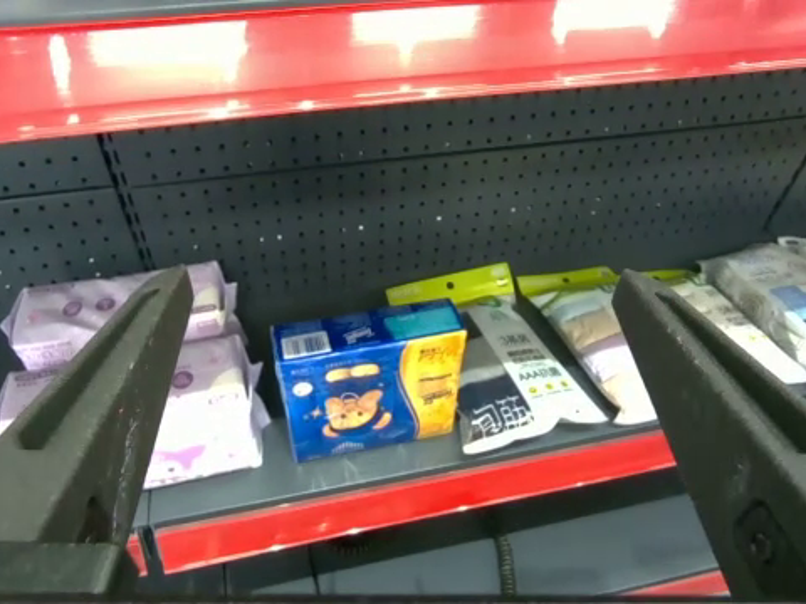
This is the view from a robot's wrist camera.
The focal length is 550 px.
**Which side should I shove the white package from, left or right, so it slides out of the frame across the closer side edge?**
right

**If the two vertical halves of the frame changed places, would the white package be found to the left of the centre line?**
no

